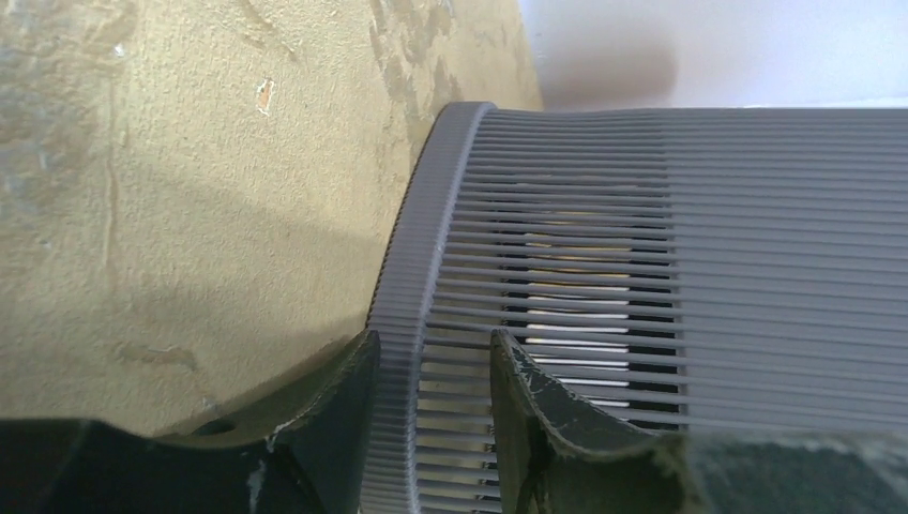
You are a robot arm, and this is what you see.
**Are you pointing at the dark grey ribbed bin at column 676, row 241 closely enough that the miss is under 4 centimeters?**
No

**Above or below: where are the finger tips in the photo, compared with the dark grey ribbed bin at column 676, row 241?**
Below

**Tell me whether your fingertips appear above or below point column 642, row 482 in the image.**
Above

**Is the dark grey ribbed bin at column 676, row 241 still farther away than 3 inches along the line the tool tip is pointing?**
No

